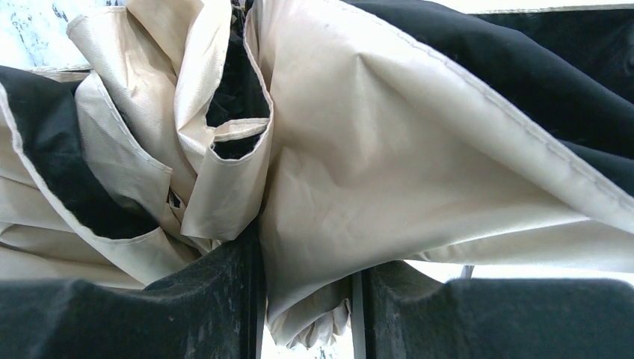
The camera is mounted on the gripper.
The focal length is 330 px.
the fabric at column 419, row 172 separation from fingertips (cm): 8.0
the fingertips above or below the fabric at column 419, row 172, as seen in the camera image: below
